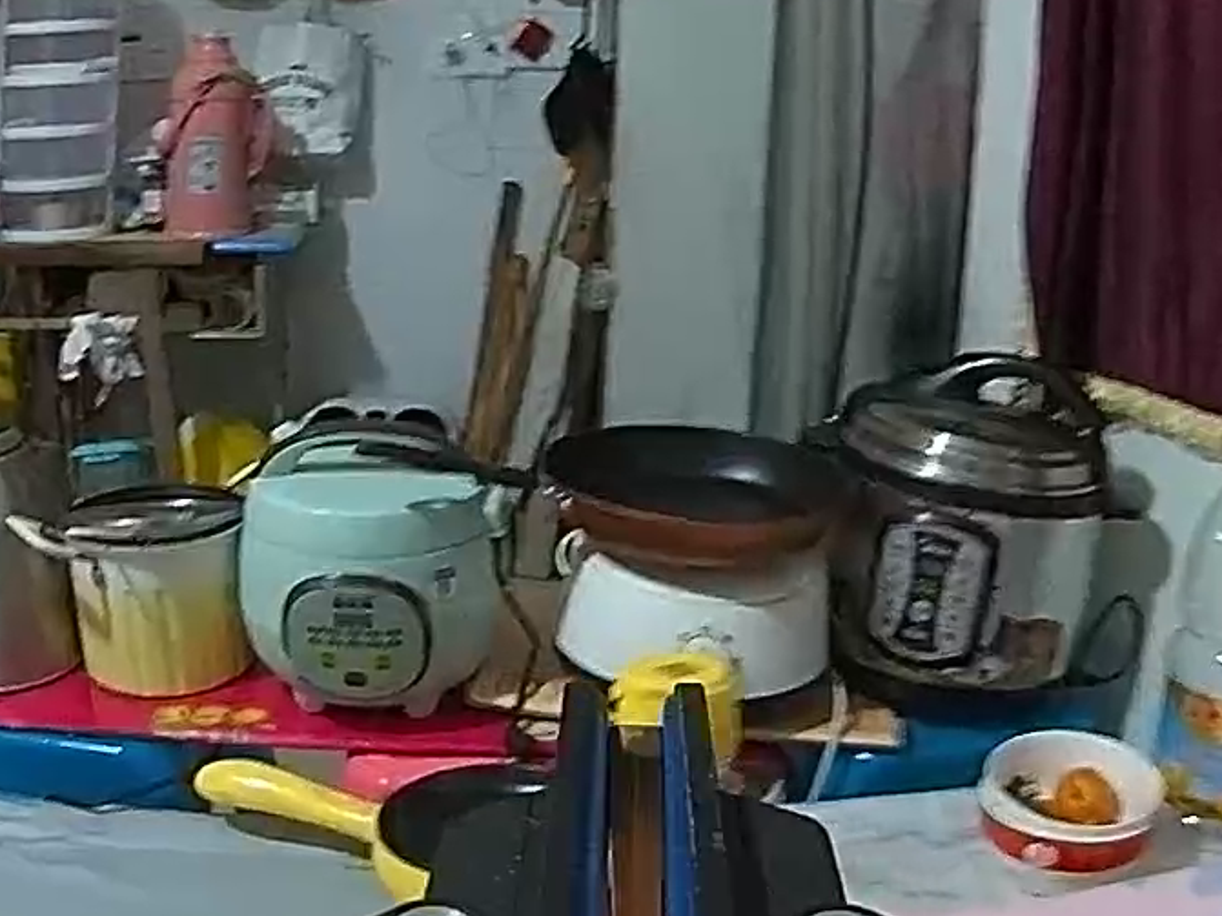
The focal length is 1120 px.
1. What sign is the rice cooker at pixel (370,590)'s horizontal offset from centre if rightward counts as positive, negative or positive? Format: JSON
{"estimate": "negative"}
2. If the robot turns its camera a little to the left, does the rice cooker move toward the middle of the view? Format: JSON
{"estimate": "yes"}
